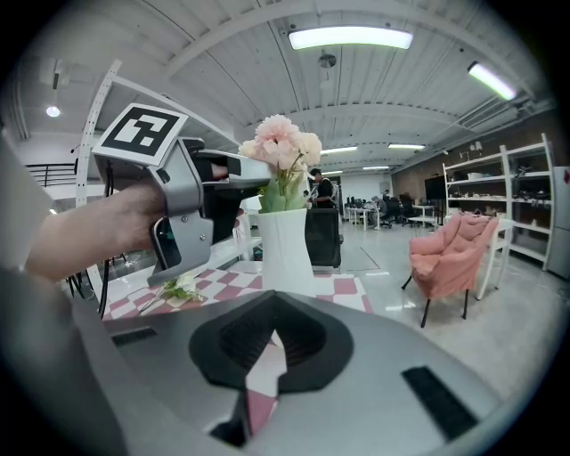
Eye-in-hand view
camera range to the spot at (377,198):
416.2 centimeters
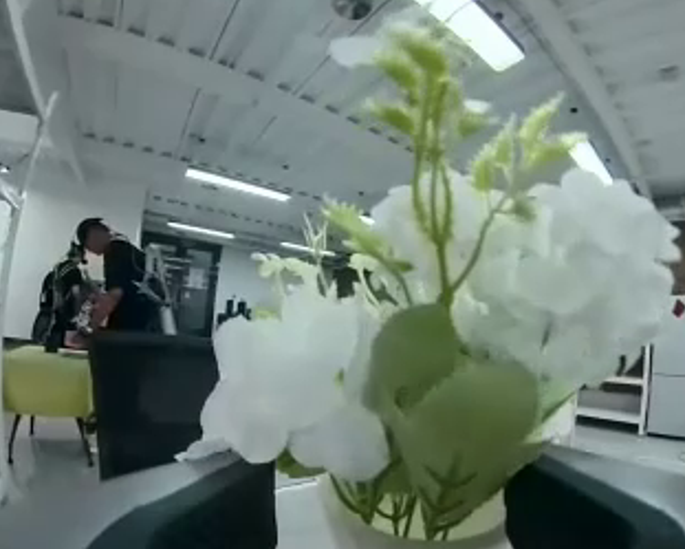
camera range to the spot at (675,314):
241.6 centimeters
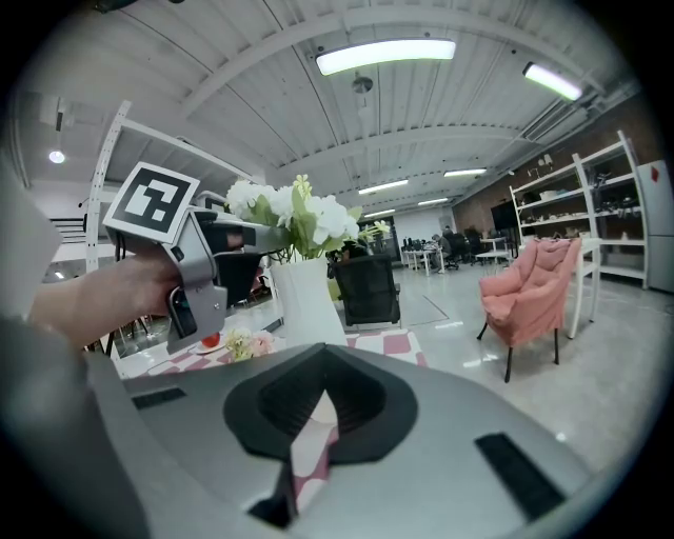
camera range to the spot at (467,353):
104.2 centimeters
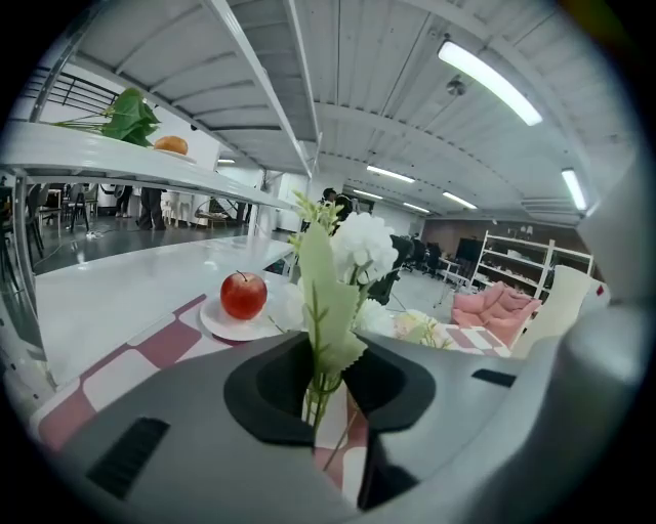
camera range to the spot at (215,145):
252.2 centimeters
